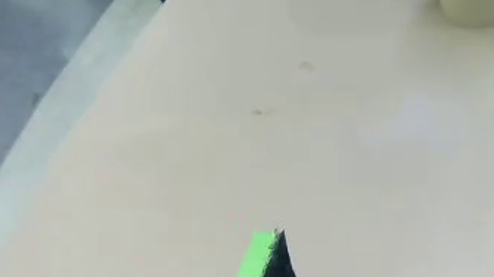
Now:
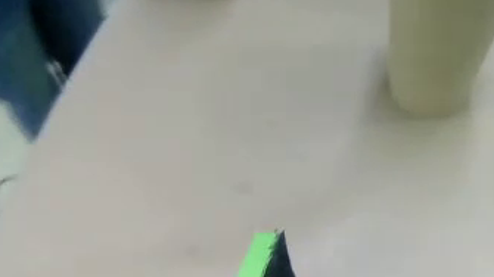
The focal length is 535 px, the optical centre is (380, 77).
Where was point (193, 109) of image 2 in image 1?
[275, 9]
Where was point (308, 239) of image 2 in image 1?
[349, 113]
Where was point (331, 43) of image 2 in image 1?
out of view
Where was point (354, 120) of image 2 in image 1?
[405, 25]
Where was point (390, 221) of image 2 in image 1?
[419, 107]
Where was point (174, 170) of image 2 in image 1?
[252, 53]
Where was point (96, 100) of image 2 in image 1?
[198, 0]
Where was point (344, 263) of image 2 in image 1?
[374, 135]
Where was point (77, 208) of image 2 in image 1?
[168, 78]
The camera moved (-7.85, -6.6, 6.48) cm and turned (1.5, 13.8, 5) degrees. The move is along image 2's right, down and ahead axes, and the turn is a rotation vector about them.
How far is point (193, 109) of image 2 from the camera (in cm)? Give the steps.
Match in image 1: (275, 9)
Lens distortion: too large to triangulate
Depth ~ 41.8 cm
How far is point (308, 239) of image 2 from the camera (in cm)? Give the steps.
Match in image 1: (349, 113)
Lens distortion: too large to triangulate
Depth ~ 36.5 cm
